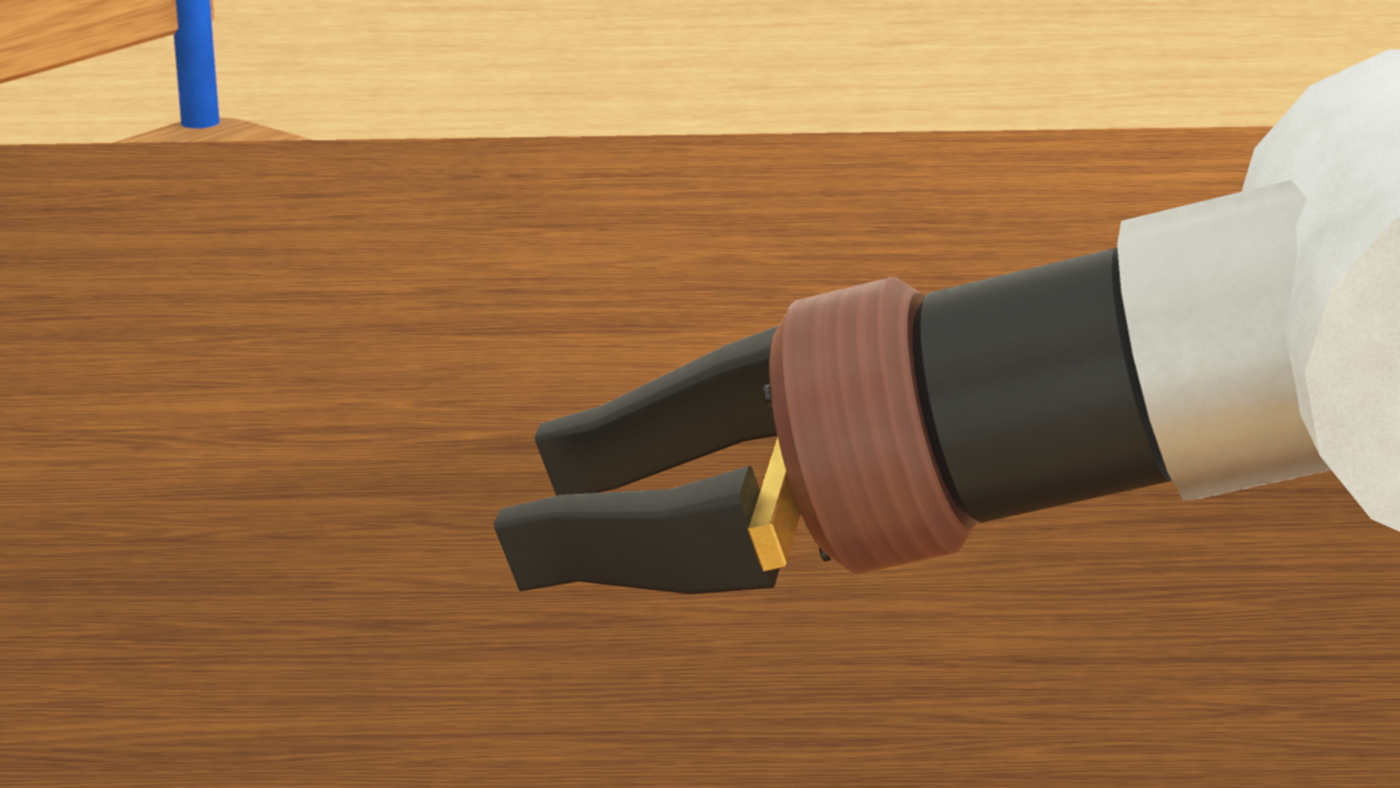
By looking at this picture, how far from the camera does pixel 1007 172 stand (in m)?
1.569

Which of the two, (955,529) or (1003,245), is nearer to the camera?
(955,529)

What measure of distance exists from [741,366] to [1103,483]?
0.107 meters

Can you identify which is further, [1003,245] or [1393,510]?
[1003,245]

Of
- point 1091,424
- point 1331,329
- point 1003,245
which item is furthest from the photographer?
point 1003,245

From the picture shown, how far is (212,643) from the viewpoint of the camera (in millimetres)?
1115

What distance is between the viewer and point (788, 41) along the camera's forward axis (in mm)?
4148

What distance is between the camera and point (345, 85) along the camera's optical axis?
4006mm

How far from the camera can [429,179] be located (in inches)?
62.05

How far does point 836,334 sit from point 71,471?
22.99 inches

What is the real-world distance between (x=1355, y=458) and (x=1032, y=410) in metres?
0.076

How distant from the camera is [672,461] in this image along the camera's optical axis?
2.648 ft

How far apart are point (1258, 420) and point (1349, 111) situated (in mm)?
76

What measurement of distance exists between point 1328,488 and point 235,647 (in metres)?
0.414

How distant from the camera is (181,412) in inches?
51.51

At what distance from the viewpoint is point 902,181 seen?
5.116 ft

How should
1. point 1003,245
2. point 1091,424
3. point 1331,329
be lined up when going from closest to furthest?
1. point 1331,329
2. point 1091,424
3. point 1003,245

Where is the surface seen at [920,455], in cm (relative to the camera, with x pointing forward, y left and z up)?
(73.4, -5.0, -1.4)

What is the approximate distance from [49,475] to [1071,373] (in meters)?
0.626

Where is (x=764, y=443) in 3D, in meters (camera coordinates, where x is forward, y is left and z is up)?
(1.267, -0.025, -0.019)

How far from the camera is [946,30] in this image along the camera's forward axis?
4.181 m

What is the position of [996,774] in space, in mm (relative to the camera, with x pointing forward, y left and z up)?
(1020, -94, -120)

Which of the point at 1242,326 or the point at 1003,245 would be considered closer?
the point at 1242,326
